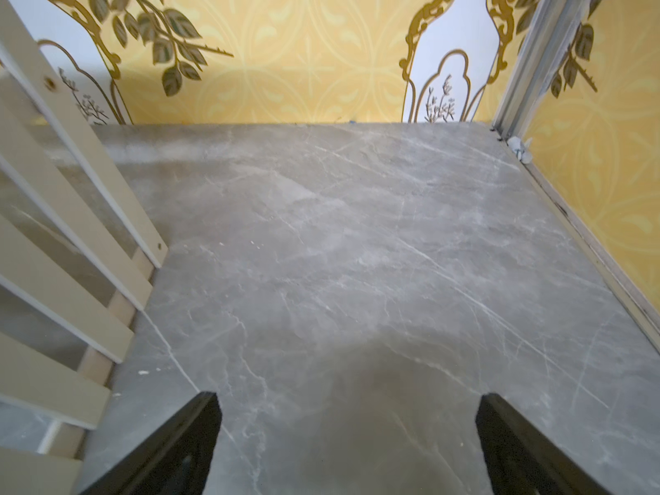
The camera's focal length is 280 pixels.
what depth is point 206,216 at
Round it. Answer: Point 206,216 sits about 30 cm away.
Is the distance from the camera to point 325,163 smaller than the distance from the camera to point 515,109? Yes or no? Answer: yes
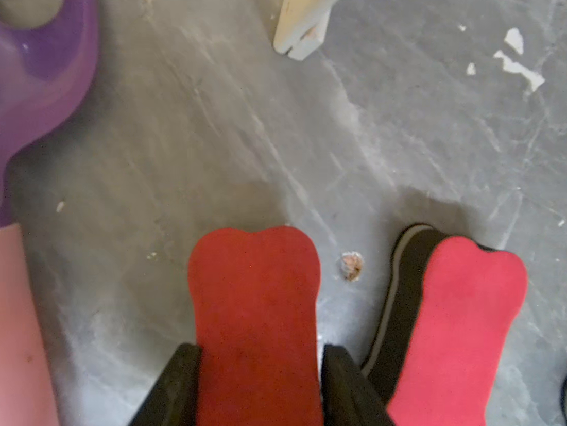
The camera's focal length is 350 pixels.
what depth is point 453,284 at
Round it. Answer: Point 453,284 sits about 12 cm away.
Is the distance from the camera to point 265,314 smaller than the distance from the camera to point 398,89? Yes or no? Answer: yes
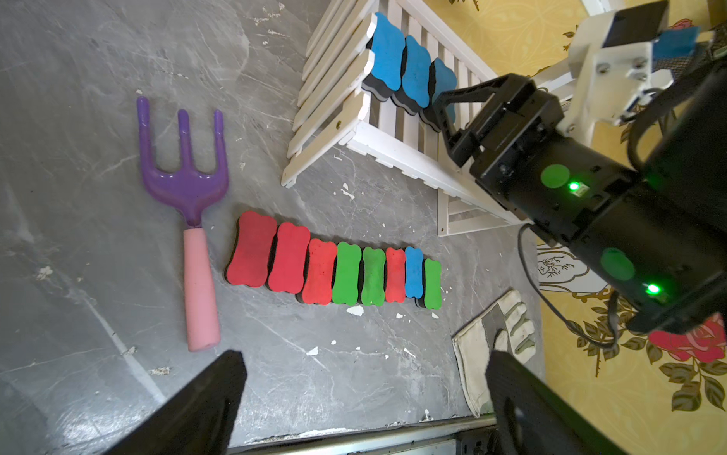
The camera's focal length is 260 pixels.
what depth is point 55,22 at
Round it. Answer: Point 55,22 sits about 22 cm away.
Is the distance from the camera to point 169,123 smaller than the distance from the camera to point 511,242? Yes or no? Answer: yes
